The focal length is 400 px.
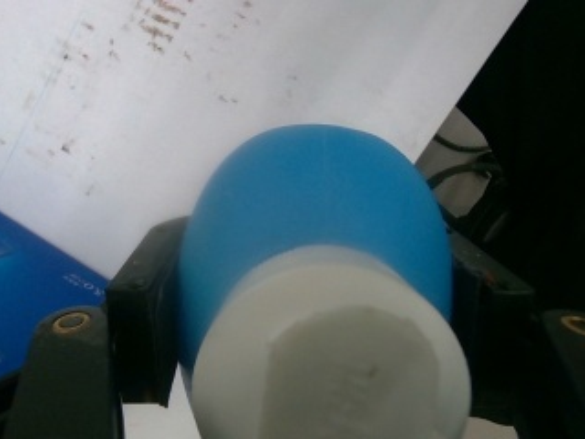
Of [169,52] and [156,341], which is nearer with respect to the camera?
[156,341]

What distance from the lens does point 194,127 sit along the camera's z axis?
1.084ft

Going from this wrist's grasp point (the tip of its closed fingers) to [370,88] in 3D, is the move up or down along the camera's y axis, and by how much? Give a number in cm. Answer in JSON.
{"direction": "up", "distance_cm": 11.4}

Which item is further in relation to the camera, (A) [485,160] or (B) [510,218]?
(A) [485,160]

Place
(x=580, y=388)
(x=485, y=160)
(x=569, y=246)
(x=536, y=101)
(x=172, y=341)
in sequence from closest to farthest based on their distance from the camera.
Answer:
(x=580, y=388), (x=172, y=341), (x=569, y=246), (x=536, y=101), (x=485, y=160)

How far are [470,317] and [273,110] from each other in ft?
0.915

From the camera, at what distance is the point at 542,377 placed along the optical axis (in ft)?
0.222

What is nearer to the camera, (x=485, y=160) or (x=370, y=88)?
(x=370, y=88)

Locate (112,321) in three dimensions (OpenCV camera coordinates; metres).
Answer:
(-0.033, 0.019, 0.070)

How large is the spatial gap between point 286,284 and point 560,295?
0.427m

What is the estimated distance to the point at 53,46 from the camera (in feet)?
1.040

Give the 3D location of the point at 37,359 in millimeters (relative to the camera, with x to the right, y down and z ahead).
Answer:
(-39, 22, 58)

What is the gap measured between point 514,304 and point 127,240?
0.328 meters

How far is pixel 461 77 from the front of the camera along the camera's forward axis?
12.99 inches

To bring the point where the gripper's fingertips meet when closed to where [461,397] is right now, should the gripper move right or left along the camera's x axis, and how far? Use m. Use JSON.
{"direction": "right", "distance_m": 0.024}

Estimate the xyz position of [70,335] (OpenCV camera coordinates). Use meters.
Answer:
(-0.037, 0.020, 0.064)

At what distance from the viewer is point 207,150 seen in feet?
1.095

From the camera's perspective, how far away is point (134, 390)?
73mm

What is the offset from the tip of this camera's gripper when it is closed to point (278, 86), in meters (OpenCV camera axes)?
(-0.012, -0.117, 0.214)

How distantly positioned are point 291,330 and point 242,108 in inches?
11.79

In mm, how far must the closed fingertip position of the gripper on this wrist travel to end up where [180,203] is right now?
248

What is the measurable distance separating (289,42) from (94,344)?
0.309 metres

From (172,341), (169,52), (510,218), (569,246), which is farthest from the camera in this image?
(510,218)

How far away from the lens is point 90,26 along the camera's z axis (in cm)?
31.5

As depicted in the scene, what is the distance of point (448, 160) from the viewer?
0.940 metres

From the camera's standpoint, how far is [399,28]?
323 mm

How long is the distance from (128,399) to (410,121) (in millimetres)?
312
